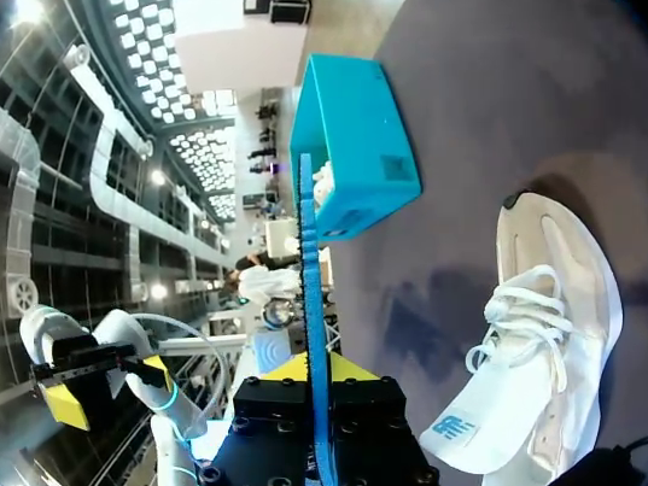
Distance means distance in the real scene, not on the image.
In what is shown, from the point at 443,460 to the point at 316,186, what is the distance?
51.9 cm

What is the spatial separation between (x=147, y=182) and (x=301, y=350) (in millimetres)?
7164

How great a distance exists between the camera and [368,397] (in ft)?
0.240

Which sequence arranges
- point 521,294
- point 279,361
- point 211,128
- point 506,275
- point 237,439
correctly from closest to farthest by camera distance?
point 237,439 < point 521,294 < point 506,275 < point 279,361 < point 211,128

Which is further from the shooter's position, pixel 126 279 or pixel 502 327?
pixel 126 279

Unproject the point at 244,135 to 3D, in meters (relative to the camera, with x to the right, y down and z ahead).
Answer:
(-2.456, -3.384, 7.164)

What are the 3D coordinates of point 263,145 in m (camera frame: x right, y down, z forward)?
(-1.850, -3.053, 7.327)

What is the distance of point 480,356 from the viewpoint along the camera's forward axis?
0.148m

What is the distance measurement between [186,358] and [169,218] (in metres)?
4.691

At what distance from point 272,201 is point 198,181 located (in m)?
2.806

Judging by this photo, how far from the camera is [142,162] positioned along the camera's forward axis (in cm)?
605.6

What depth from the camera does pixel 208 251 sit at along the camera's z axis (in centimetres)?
805.9

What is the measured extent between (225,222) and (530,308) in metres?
8.771

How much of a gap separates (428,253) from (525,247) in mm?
225

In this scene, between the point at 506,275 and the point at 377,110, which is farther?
the point at 377,110

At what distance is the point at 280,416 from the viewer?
0.068m

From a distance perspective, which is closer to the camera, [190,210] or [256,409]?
[256,409]

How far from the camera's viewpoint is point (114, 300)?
469.9cm

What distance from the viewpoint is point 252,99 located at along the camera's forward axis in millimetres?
6656

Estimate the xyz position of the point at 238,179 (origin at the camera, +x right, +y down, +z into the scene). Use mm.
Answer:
(-2677, -2041, 7511)

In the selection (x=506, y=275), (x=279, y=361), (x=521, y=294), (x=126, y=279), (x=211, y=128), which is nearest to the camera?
(x=521, y=294)

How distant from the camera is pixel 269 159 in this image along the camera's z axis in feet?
24.553

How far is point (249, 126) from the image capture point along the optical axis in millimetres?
7080
